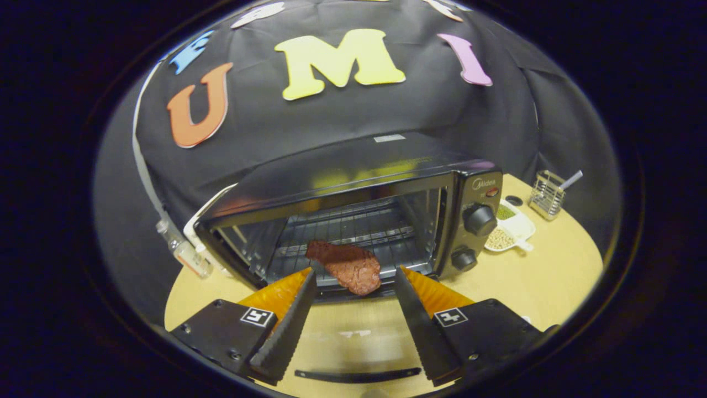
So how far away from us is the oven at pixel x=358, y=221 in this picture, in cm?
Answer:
approximately 33.4 centimetres
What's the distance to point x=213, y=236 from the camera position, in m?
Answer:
approximately 0.153 metres
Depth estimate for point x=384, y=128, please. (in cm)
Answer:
approximately 46.8 centimetres
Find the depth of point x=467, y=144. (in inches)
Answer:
approximately 20.1 inches
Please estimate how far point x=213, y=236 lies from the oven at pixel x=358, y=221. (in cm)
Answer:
approximately 25.0 centimetres
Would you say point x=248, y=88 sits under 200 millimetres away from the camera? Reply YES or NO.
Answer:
NO
